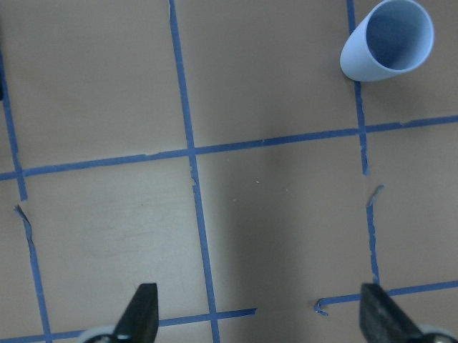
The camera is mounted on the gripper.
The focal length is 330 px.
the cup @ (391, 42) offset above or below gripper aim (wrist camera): Up: 19.2 cm
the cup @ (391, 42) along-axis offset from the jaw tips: 28.3 cm
